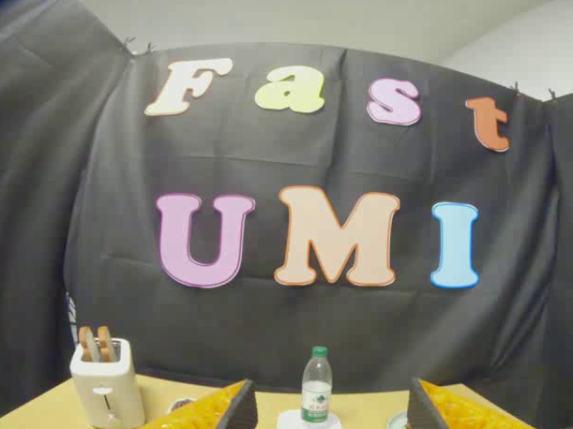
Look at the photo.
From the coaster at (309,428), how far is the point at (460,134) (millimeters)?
Around 1116 millimeters.
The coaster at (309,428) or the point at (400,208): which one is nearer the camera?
The coaster at (309,428).
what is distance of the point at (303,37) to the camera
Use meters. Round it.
Around 1.99 meters.
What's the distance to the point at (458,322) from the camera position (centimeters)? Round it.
Around 76 centimeters.
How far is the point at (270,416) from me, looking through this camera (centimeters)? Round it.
Around 55 centimeters.
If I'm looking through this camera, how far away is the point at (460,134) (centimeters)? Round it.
Around 93 centimeters.
